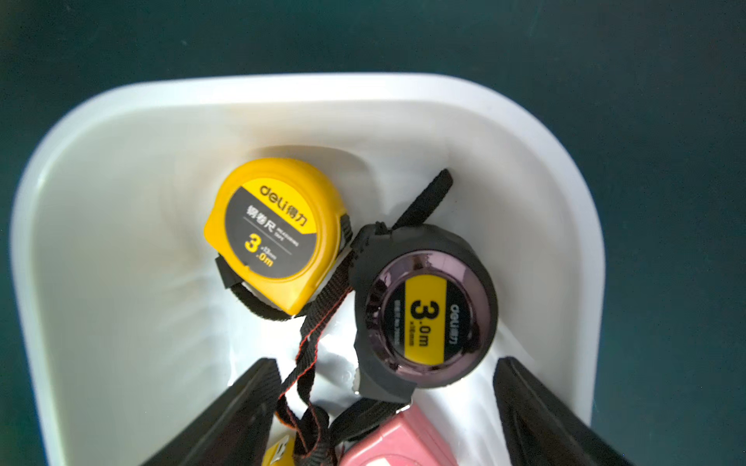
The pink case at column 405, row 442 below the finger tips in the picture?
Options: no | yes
yes
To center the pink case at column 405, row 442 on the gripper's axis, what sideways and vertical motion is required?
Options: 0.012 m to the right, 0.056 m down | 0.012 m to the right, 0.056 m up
0.012 m to the right, 0.056 m down
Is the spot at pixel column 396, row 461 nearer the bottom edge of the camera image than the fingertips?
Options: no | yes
yes
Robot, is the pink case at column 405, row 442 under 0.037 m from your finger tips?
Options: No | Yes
No
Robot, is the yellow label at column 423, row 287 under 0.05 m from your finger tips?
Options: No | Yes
Yes
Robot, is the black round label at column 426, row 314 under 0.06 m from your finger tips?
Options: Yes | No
Yes
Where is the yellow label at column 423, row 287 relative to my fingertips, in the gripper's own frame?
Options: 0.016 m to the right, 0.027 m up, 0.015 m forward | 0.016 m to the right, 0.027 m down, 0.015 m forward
0.016 m to the right, 0.027 m up, 0.015 m forward
